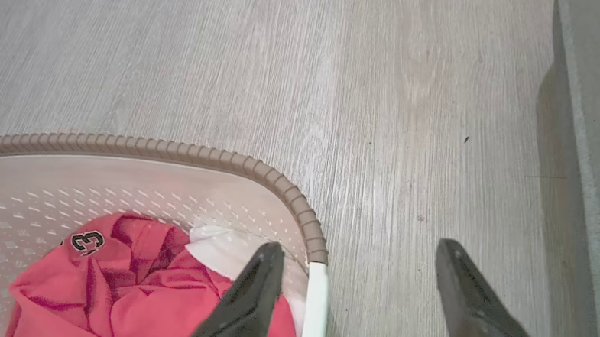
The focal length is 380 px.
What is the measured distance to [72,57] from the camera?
49.9cm

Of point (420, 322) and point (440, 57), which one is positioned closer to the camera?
point (420, 322)

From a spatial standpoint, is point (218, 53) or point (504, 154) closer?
point (504, 154)

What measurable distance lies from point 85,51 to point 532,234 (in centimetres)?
53.5

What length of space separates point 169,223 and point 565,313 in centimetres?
30.7

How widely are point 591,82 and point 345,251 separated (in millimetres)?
215

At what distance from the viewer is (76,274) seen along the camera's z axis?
27.3cm

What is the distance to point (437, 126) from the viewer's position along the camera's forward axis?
34.3cm

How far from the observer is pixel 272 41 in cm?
43.6

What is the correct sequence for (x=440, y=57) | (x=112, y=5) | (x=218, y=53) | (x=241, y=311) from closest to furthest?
(x=241, y=311), (x=440, y=57), (x=218, y=53), (x=112, y=5)

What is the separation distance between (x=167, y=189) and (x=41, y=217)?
0.111 metres

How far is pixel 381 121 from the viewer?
360 millimetres

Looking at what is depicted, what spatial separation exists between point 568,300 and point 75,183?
1.214 ft

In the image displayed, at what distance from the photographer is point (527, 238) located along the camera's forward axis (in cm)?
28.2

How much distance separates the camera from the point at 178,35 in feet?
1.552

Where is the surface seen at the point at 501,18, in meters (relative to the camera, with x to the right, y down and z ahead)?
(0.210, -0.158, 0.374)

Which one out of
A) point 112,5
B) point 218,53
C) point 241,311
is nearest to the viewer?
point 241,311

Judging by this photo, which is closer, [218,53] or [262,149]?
[262,149]

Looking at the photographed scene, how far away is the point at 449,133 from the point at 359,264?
147 millimetres

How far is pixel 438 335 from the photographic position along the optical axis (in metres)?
0.274

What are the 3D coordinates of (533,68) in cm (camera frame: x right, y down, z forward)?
(22.6, -9.9, 34.1)

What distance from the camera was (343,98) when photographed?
15.01 inches

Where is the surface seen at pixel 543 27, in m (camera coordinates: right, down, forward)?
(0.247, -0.145, 0.356)
